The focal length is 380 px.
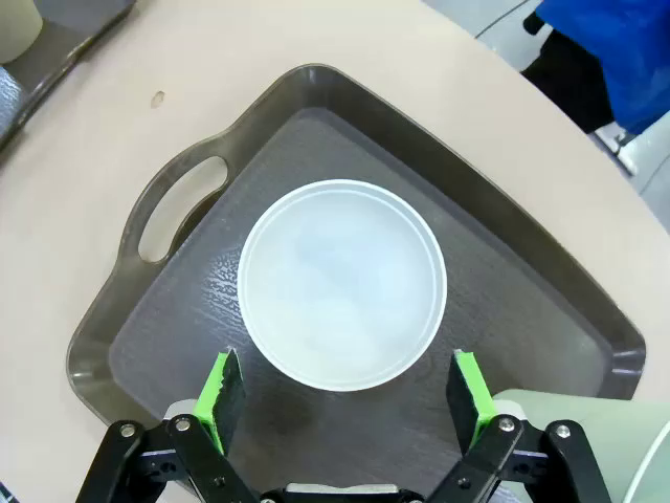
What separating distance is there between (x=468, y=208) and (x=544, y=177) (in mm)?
94

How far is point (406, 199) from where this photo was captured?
0.880ft

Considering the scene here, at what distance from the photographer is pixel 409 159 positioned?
0.883ft

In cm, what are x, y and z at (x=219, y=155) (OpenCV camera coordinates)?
(-7.9, -6.9, 23.6)

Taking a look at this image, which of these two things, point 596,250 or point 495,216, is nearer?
point 495,216

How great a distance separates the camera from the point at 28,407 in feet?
0.684

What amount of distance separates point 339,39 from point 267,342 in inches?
10.01

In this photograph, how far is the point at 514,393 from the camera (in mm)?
232

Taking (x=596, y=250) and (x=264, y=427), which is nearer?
(x=264, y=427)

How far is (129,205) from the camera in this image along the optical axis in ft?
0.802

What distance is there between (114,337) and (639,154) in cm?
199.6

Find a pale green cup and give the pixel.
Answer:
(586,420)

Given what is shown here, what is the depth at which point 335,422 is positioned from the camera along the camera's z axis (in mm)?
237

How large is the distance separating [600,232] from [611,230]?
0.019 metres

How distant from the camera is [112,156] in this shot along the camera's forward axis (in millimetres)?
248

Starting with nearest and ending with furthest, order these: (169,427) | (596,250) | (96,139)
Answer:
(169,427), (96,139), (596,250)

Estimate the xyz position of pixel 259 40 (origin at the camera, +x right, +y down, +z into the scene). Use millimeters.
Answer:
(-68, -186, 279)

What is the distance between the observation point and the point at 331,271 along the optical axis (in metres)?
0.244
